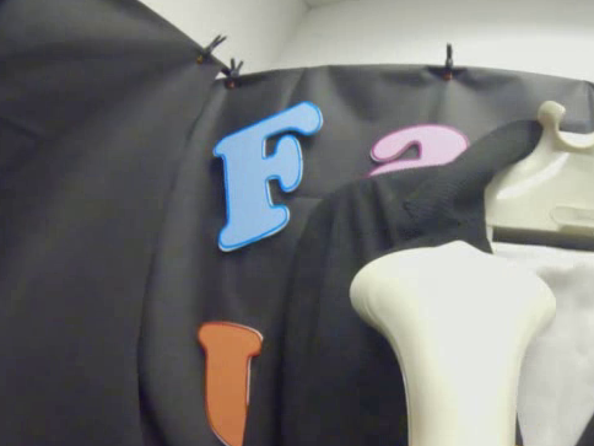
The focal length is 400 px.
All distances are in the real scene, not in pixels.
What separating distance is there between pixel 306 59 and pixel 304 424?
3.972 feet

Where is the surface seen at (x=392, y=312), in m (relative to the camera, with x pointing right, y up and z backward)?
(0.032, -0.035, -0.130)

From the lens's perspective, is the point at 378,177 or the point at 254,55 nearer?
the point at 378,177

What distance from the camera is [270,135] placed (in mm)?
872

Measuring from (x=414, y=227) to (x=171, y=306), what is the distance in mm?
677

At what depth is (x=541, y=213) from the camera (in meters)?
0.220

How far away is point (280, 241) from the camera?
76.0cm

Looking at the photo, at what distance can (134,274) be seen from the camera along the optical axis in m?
0.767

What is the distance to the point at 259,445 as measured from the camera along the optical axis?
22.3 centimetres

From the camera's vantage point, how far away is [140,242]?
2.596 ft

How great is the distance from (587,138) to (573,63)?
794mm

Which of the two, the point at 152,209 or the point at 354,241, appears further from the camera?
the point at 152,209

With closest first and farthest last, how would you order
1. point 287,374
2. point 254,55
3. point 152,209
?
point 287,374, point 152,209, point 254,55

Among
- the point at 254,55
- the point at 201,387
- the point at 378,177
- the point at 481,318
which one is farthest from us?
the point at 254,55

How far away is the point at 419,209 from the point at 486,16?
1130 mm

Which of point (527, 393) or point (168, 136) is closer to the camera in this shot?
point (527, 393)

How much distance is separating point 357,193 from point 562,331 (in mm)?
168

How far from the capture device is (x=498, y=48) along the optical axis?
2.866 ft

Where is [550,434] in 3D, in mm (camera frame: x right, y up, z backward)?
(124, -128, -147)

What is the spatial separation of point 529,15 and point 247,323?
1215mm

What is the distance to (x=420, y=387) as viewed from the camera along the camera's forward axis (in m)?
0.108

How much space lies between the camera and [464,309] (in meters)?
0.118

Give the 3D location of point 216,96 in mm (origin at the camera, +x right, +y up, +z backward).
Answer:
(-251, 388, -1009)
